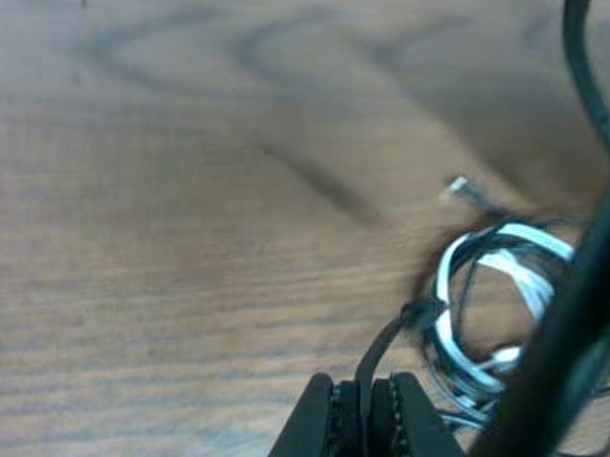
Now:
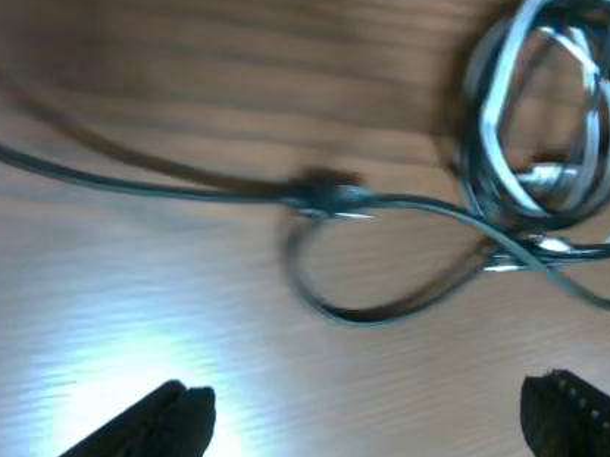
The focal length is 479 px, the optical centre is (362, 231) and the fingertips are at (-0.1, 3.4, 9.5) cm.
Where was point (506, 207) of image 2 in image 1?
[479, 389]
